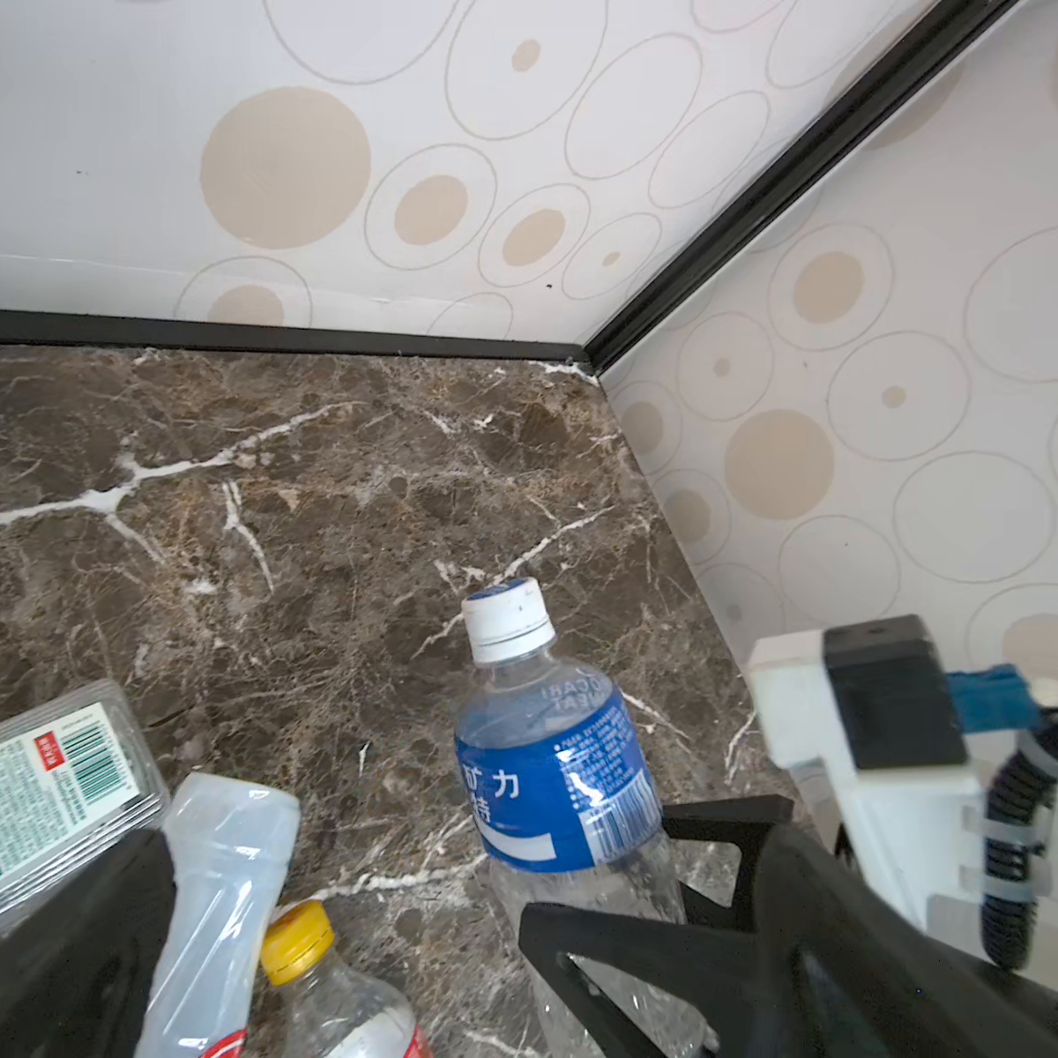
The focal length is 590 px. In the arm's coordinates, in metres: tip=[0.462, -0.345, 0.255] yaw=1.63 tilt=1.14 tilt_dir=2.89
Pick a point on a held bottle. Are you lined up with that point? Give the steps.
Held bottle: at (554, 759)
Going straight down, the gripper lands at: (162, 913)
Offset right in the image: about 0.075 m
Offset up in the image: about 0.037 m
Image right, in the arm's axes = (cos(yaw), sin(yaw)) = (cos(1.63), sin(1.63)) = (-0.059, 0.998)
Image up, in the arm's axes = (-sin(yaw), cos(yaw)) = (-0.998, -0.059)
Move = offset right * image right + offset up * image up = 0.075 * (-0.059, 0.998) + 0.037 * (-0.998, -0.059) = (-0.041, 0.073) m
New position = tip + move = (0.462, -0.345) + (-0.041, 0.073) = (0.421, -0.272) m
Distance to move = sqrt((-0.041)^2 + 0.073^2) = 0.084 m
Lined up (within 0.02 m)? 0.084 >= 0.02, so no
